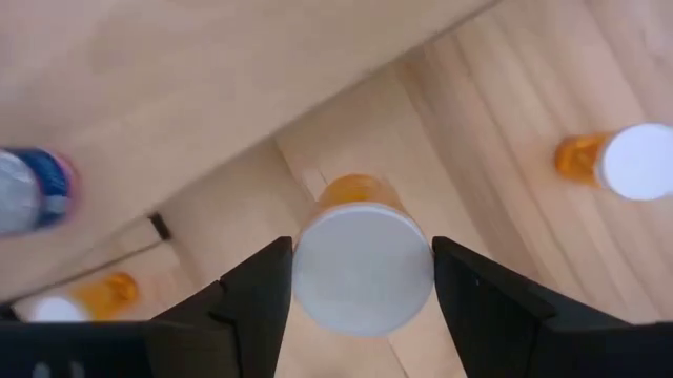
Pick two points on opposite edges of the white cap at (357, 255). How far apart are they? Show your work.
Real size ≈ 4.6 cm
Opposite edges: (304, 227), (429, 294)
Size in the image = √((429 - 304)² + (294 - 227)²) = 142 px
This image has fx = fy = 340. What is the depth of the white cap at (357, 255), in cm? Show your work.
Distance = focal length × real size / size in the image = 340 × 4.6 / 142 = 11.0 cm
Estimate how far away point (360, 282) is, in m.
0.111
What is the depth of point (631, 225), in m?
0.266
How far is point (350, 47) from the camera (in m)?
0.137
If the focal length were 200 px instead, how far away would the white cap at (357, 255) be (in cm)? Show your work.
Distance = focal length × real size / size in the image = 200 × 4.6 / 142 = 6.5 cm
